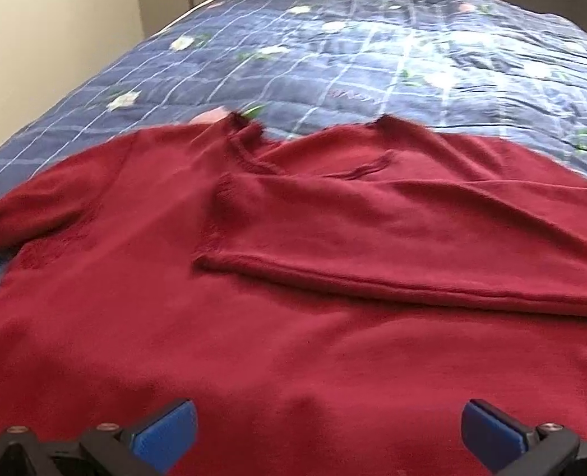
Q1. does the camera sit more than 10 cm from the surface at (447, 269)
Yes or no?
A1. yes

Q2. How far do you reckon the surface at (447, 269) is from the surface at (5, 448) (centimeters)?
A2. approximately 23.2 cm

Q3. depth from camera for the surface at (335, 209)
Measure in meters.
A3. approximately 0.280 m

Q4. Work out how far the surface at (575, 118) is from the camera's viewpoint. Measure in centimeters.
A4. approximately 40.1 cm

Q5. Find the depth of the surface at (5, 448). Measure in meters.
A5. approximately 0.067 m

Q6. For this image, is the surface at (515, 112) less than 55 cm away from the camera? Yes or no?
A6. yes

